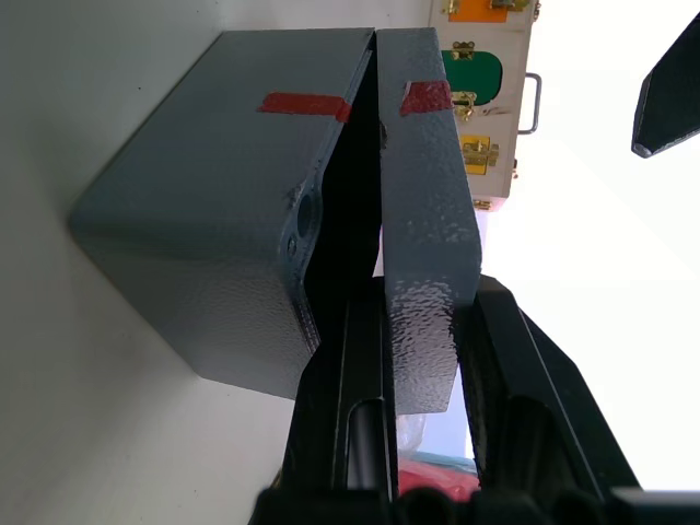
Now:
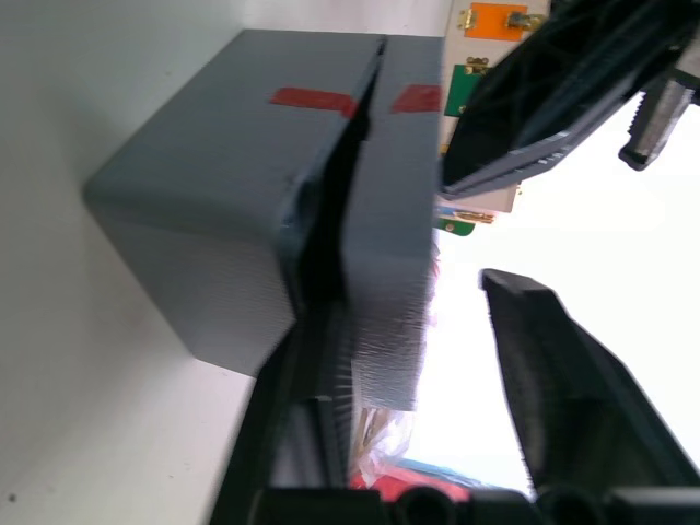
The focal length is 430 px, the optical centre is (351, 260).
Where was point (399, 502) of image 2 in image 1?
on the gripper
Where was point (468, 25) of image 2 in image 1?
[452, 9]
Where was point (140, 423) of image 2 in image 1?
[149, 453]
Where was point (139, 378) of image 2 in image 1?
[144, 407]
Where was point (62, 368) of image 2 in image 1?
[61, 408]
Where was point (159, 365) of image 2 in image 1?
[163, 391]
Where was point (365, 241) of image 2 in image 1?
moved
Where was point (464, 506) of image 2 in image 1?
on the gripper
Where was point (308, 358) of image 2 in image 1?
on the gripper
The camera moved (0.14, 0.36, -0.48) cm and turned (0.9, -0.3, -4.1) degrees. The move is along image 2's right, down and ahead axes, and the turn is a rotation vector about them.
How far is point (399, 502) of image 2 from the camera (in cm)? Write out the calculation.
In image 1: it moves with the camera, so can't triangulate
Estimated depth ~ 5.3 cm
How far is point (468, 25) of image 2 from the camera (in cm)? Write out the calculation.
In image 1: (452, 9)
Lens distortion: small
With the camera's turn undone = (452, 9) rotated by (-0.9, 0.3, 4.1) degrees = (471, 25)
Parallax in x = 471 - 468 = 3 px, too small to triangulate
Estimated depth ~ 53.8 cm
